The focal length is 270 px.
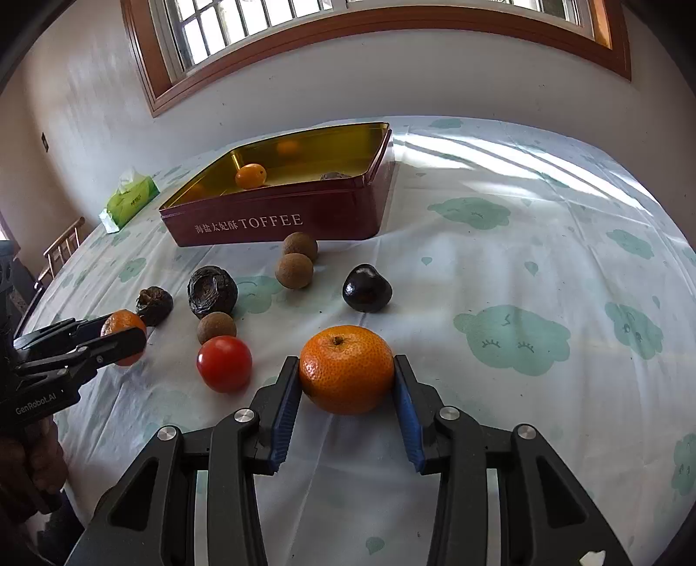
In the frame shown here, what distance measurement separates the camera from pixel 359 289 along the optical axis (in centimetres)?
14.5

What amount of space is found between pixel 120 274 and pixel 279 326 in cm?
28.5

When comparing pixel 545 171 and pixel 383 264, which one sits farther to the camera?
pixel 545 171

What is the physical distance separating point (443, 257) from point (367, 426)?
11.9cm

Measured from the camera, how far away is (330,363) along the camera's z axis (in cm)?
9.9

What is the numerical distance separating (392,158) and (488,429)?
0.271m

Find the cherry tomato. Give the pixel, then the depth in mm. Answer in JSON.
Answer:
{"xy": [224, 364], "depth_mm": 121}

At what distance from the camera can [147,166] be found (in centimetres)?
86.8

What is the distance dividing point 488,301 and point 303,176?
10.46 inches

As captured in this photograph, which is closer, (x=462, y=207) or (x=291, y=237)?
(x=291, y=237)

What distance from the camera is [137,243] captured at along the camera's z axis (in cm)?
31.4

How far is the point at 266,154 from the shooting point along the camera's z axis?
33.5 cm

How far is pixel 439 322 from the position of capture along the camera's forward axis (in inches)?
5.50

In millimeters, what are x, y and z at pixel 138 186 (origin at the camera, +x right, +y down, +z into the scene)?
(-448, -239, 412)

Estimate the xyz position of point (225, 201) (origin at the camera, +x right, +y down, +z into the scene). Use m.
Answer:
(-0.101, -0.080, 0.198)

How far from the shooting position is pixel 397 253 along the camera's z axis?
0.182 metres

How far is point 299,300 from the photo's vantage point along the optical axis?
6.72 inches

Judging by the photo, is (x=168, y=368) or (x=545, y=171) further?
(x=545, y=171)
